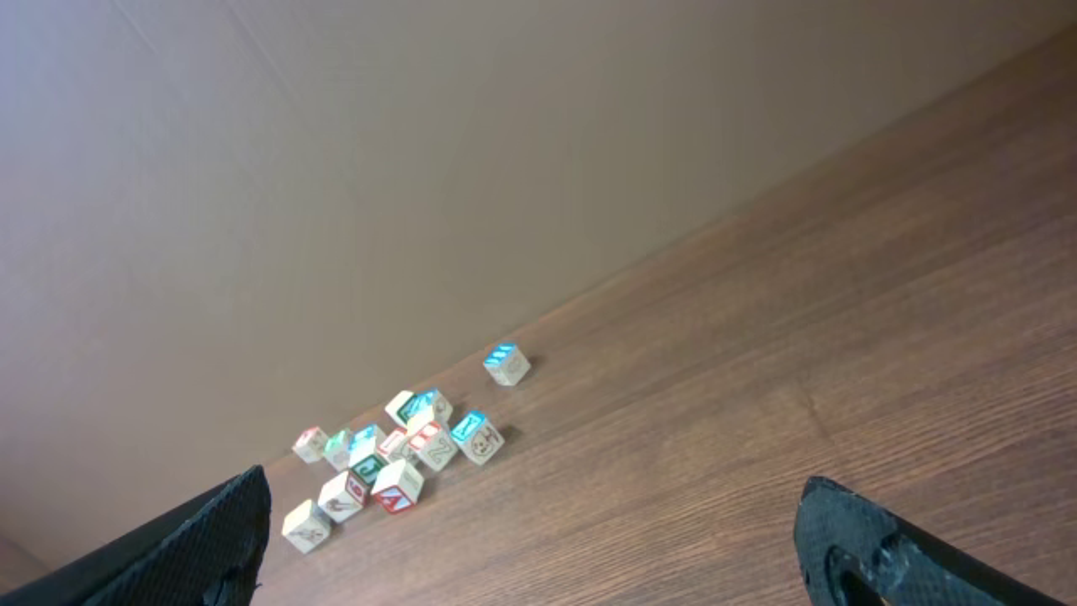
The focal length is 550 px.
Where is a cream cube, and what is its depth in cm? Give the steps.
Location: (477, 436)
Opposite edges: (461, 422), (492, 453)
Size in the image = √((492 − 461)² + (453 − 422)²) = 44 px
Physical size ≈ 3.7 cm
Depth = focal length × physical size ÷ size in the image = 550 × 3.7 ÷ 44 = 46.2 cm
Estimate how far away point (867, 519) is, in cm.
7.6
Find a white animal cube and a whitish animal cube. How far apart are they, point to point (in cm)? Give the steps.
White animal cube: at (308, 524), depth ≈ 50.6 cm
Whitish animal cube: at (397, 487), depth ≈ 46.5 cm
Offset across the image ≈ 10.6 cm
Depth offset = 50.6 − 46.5 = 4.1 cm
Total distance = √(offset across the image² + depth offset²) = √(10.6² + 4.1²) = 11.4 cm
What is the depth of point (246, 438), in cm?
75.2
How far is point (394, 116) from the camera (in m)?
0.559
